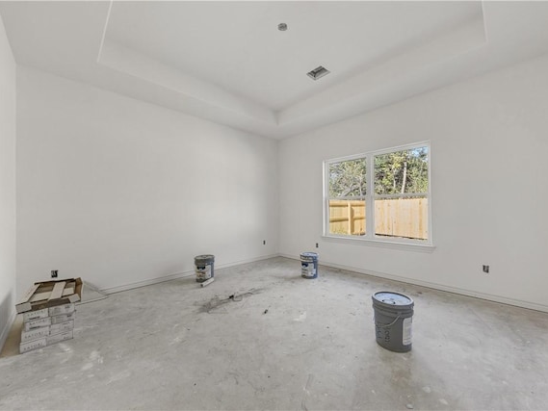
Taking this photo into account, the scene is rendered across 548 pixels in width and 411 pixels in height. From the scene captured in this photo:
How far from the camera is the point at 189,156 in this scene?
453 cm

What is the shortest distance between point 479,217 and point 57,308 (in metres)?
4.87

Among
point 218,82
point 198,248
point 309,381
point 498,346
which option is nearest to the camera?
point 309,381

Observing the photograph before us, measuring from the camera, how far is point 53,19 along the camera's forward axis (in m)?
2.34

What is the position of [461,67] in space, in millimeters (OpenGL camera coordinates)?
(2355, 1724, -2962)

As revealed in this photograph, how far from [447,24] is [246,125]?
349 centimetres

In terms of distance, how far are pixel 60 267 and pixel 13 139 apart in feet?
5.34

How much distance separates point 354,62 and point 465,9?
125cm

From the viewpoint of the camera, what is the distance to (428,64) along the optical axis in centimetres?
295

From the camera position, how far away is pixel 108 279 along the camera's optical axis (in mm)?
3639

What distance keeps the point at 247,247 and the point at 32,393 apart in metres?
3.89

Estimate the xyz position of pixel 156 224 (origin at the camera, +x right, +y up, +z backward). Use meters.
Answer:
(-1.95, -0.32, -4.14)

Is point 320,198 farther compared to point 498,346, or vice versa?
point 320,198

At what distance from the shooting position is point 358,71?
360cm

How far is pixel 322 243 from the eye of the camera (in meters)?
5.12

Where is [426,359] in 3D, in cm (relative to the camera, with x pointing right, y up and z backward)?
(124, -125, -193)

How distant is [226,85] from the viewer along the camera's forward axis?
13.3 ft

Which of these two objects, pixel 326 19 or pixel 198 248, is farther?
pixel 198 248

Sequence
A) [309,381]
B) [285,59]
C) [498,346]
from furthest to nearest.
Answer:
[285,59]
[498,346]
[309,381]

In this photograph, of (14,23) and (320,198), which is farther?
(320,198)

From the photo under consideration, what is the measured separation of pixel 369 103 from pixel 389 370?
12.1ft

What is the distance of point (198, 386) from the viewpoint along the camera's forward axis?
173 centimetres

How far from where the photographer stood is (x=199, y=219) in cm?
468
